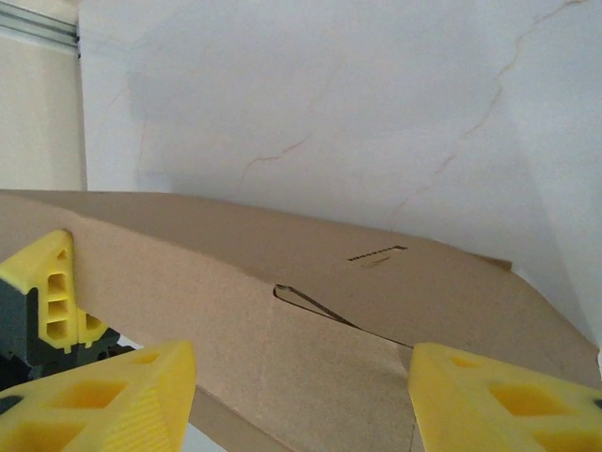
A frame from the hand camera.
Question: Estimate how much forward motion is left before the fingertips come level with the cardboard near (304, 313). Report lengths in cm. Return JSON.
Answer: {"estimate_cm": 2.2}

